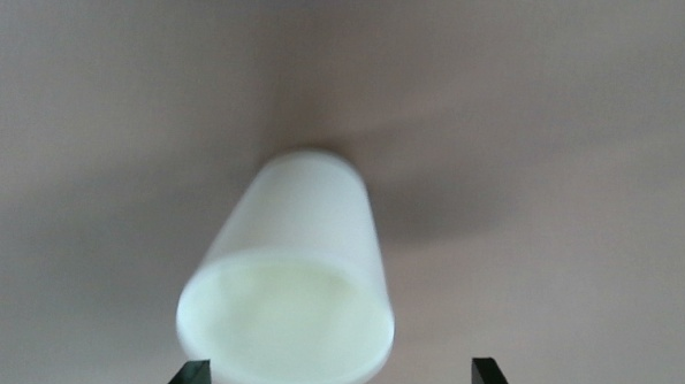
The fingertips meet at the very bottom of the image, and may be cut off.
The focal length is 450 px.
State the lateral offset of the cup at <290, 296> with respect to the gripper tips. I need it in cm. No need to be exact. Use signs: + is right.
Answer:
-2
